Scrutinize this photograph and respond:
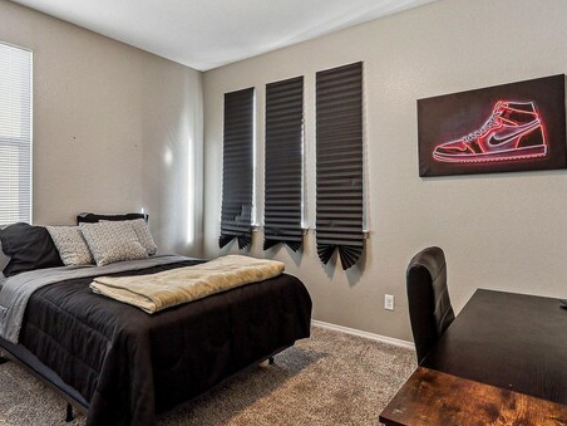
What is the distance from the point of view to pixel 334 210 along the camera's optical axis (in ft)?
11.3

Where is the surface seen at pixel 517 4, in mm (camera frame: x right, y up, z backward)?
(1636, 1465, -2619)

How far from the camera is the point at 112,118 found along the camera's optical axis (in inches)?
139

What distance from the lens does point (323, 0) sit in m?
2.93

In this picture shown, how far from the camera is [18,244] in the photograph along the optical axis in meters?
2.66

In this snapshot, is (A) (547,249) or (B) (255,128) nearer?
(A) (547,249)

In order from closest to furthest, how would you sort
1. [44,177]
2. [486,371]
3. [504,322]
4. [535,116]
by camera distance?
1. [486,371]
2. [504,322]
3. [535,116]
4. [44,177]

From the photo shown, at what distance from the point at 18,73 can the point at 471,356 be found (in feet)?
11.8

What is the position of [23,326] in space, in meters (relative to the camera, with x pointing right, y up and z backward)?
(-1.58, -0.68, -2.20)

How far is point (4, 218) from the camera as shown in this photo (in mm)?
2866

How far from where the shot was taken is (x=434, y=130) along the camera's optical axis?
294cm

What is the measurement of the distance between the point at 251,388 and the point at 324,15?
118 inches

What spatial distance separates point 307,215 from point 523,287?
5.95 feet

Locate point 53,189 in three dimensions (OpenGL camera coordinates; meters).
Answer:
(-2.00, 0.21, -3.12)

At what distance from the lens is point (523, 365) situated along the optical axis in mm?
1185

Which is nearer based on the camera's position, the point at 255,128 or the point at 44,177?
the point at 44,177

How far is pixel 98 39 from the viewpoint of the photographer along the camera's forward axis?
3416 millimetres

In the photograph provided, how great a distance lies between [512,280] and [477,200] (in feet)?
1.99

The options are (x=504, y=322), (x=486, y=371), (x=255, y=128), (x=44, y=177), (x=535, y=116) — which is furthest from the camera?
(x=255, y=128)

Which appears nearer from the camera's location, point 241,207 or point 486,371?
point 486,371

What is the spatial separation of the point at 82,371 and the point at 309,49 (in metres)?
3.25

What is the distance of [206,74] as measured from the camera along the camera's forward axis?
4499 millimetres

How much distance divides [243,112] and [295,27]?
3.57ft
